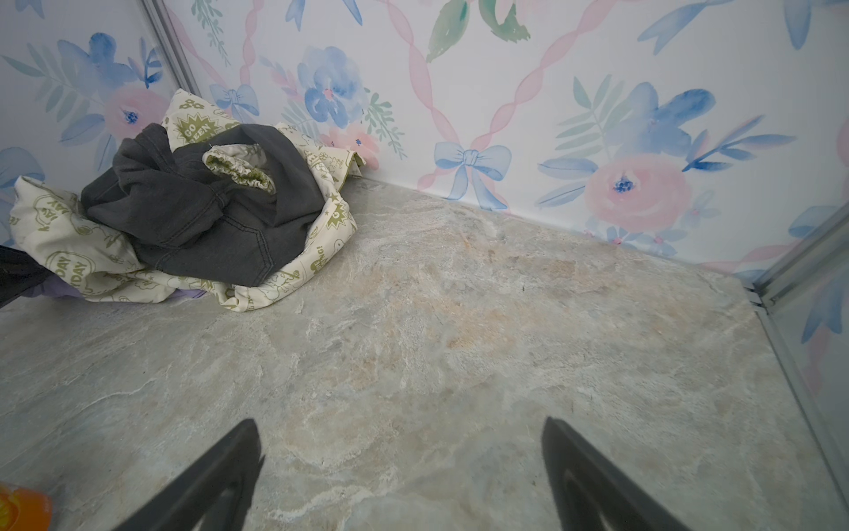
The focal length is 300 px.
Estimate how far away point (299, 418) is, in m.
0.317
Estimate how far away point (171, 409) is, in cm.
32.3
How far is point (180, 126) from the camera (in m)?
0.471
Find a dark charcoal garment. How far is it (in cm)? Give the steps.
Position in the image: (208, 227)
Edge pixels: (154, 267), (270, 126)
Size in the image = √((270 - 154)² + (267 - 126)²) = 183 px
True size ≈ 24.1 cm
Distance from the camera = focal length × true size / size in the image = 300 × 24.1 / 183 = 39.5 cm
